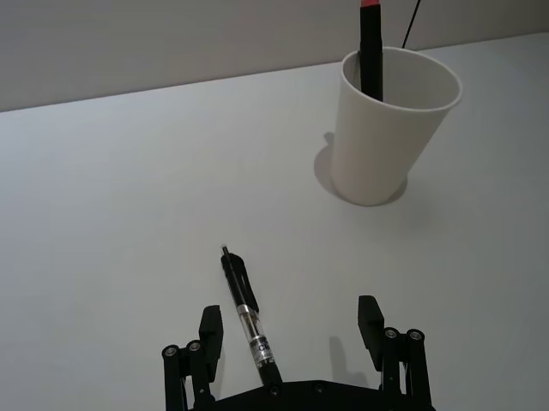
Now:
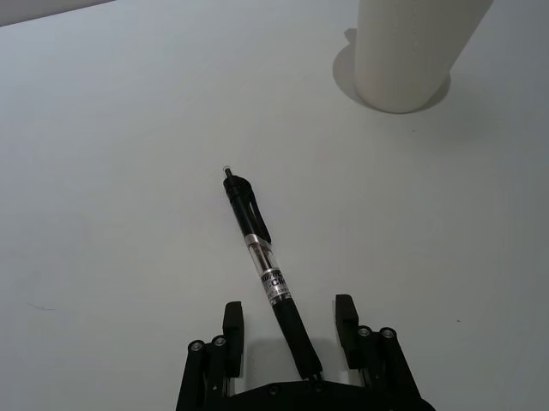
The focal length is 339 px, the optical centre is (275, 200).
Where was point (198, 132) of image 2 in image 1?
[200, 213]
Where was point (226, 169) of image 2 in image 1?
[224, 247]
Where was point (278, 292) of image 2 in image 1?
[264, 356]
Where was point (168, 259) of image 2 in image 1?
[170, 325]
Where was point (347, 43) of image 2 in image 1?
[326, 144]
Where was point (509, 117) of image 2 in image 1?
[455, 213]
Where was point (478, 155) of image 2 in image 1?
[431, 244]
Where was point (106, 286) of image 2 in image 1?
[113, 349]
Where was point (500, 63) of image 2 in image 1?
[448, 168]
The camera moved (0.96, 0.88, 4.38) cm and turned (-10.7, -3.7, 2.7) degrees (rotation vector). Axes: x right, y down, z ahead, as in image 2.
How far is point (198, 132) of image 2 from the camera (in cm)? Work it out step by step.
Same point in image 1: (200, 213)
Lens distortion: small
Without the rotation = (200, 213) rotated by (10.7, 3.7, -2.7) degrees = (221, 153)
Shift in x = 221 - 198 = 23 px
Pixels from centre = 221 - 275 = -54 px
Depth = (focal length * move right - pixels from centre * move ahead) / shift = (339 * 0.96 - (-54) * 4.38) / 23 = (325.44 - (-236.52)) / 23 = 561.96 / 23 = 24.4 cm
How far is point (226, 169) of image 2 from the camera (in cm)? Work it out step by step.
Same point in image 1: (224, 247)
Lens distortion: small
Without the rotation = (224, 247) rotated by (10.7, 3.7, -2.7) degrees = (247, 185)
Shift in x = 247 - 226 = 21 px
Pixels from centre = 247 - 275 = -28 px
Depth = (focal length * move right - pixels from centre * move ahead) / shift = (339 * 0.96 - (-28) * 4.38) / 21 = (325.44 - (-122.64)) / 21 = 448.08 / 21 = 21.3 cm
